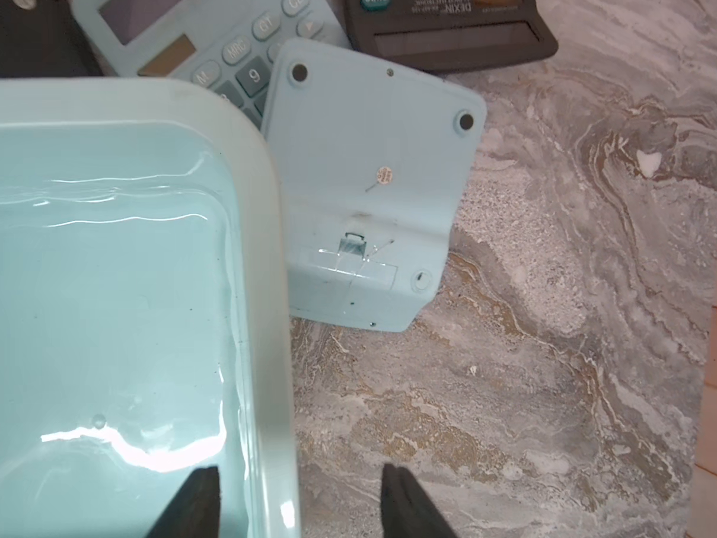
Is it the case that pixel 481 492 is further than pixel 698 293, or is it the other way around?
pixel 698 293

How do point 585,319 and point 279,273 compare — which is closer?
point 279,273

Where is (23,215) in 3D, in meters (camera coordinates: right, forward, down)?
(-0.160, 0.169, -0.024)

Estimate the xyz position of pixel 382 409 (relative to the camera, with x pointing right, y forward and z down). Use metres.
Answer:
(0.014, 0.286, 0.092)

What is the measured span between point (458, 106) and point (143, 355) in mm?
208

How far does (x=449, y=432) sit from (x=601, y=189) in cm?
20.2

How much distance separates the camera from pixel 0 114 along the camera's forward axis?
0.090 metres

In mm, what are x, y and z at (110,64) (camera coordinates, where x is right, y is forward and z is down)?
(-134, 195, -103)

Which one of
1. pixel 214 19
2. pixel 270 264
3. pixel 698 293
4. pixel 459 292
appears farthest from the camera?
pixel 698 293

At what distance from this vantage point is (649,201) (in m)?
0.335

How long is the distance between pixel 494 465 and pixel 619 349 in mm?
129

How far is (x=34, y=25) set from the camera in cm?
17.5

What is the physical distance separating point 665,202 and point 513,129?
13.9 cm

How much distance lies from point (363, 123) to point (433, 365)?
0.544 feet

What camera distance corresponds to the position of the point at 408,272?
9.00 inches

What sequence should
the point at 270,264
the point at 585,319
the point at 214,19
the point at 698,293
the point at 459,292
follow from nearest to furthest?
1. the point at 270,264
2. the point at 214,19
3. the point at 459,292
4. the point at 585,319
5. the point at 698,293

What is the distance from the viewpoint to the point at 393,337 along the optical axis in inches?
11.15

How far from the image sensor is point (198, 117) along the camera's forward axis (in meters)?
0.103

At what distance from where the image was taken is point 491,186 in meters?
0.296

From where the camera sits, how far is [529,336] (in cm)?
31.5

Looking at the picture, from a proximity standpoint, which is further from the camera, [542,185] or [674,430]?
[674,430]

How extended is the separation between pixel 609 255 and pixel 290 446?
303mm

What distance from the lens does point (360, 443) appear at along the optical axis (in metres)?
0.284
